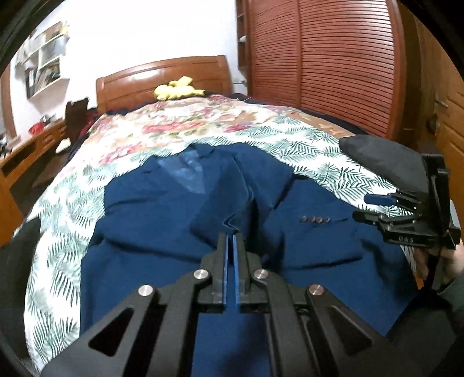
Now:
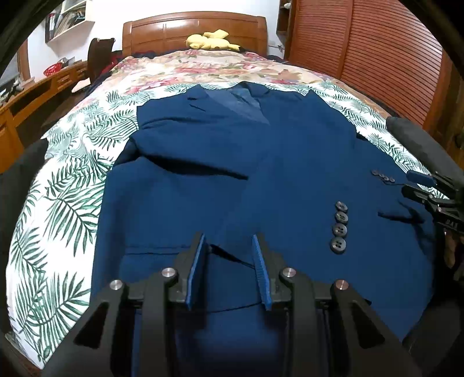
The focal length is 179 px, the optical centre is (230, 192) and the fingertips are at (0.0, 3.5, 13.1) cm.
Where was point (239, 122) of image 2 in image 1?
[180, 195]
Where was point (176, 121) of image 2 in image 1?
[130, 203]
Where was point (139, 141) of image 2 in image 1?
[102, 230]
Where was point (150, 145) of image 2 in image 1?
[110, 233]
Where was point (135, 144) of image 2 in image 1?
[100, 232]
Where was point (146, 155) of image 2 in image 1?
[109, 241]
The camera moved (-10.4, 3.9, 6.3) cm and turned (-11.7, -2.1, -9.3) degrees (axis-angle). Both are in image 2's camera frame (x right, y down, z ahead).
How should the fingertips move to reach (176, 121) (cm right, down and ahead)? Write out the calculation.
In image 1: (130, 203)
Lens distortion: too large to triangulate
Depth ~ 26.4 cm
Right of the camera ~ -8.7 cm
Down from the camera ~ -11.7 cm
From the fingertips = (right, down, depth) - fingertips = (-8.7, -11.7, 26.4) - (0.0, 3.5, 13.1) = (-8.7, -15.2, 13.3) cm
Would closing now pinch that exact spot? no
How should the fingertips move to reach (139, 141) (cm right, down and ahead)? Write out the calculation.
In image 1: (102, 230)
Lens distortion: too large to triangulate
Depth ~ 19.5 cm
Right of the camera ~ -11.2 cm
Down from the camera ~ -6.4 cm
From the fingertips = (right, down, depth) - fingertips = (-11.2, -6.4, 19.5) - (0.0, 3.5, 13.1) = (-11.2, -9.9, 6.4) cm
Would closing now pinch that exact spot? no
